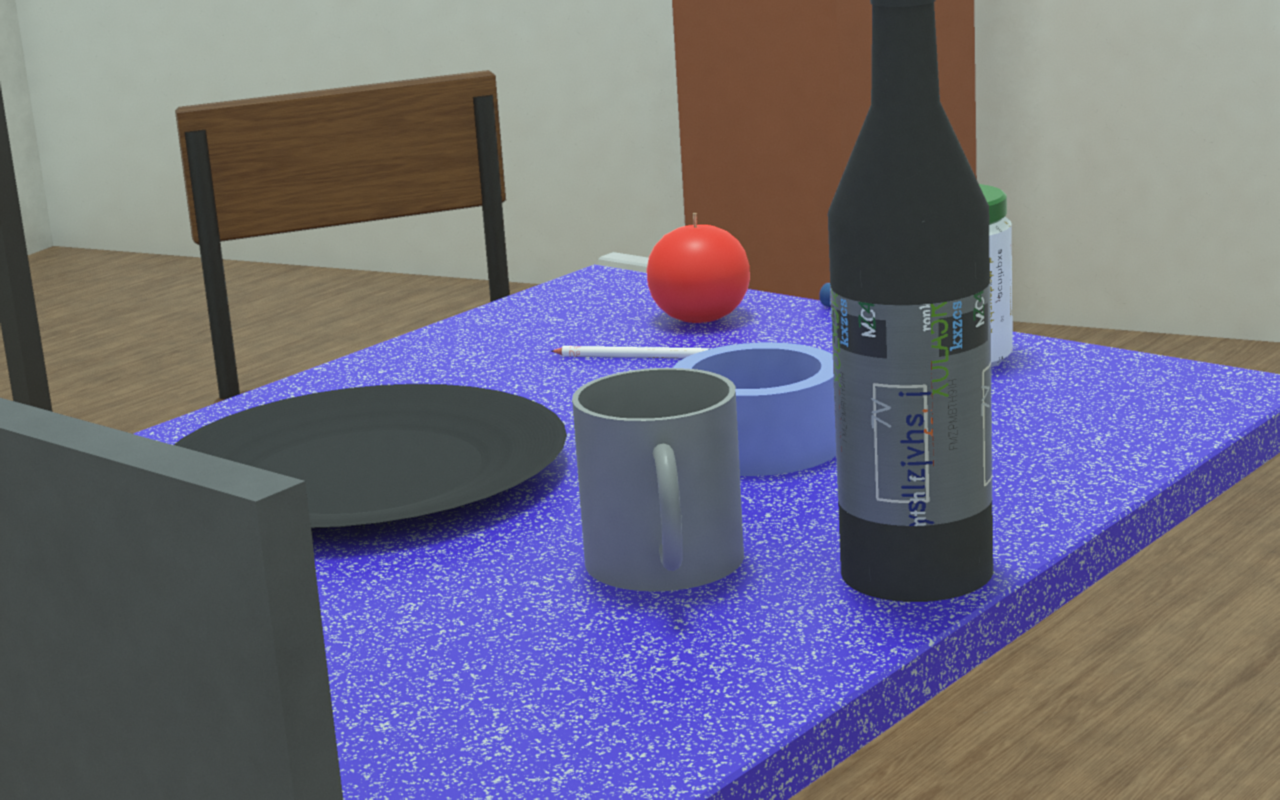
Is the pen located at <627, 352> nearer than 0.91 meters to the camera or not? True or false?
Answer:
false
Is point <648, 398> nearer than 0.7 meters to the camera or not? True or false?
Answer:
false
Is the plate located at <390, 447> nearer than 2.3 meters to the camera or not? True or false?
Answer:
true
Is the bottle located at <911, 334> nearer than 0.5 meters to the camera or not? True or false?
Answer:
false
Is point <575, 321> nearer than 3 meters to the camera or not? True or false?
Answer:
true
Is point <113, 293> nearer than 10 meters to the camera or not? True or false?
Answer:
true
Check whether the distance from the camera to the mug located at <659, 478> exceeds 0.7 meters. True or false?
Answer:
true
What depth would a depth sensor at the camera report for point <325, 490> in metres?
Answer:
1.24 meters
